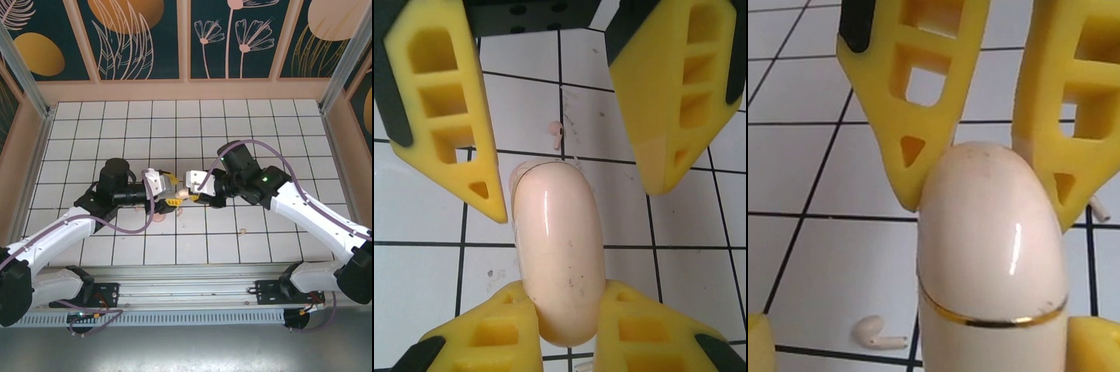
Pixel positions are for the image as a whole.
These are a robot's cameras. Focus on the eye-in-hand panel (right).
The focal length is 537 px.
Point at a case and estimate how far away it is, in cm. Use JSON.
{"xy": [992, 319], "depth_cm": 7.6}
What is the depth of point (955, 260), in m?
0.081
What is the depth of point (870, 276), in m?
0.345
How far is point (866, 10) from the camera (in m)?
0.096
